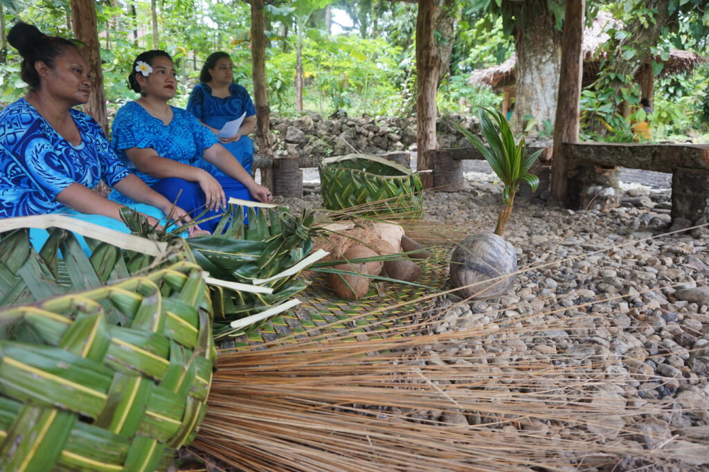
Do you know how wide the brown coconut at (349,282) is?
0.4 ft.
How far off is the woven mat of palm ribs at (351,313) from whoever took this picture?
5.7 ft.
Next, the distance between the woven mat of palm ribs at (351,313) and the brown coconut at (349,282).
0.6 ft.
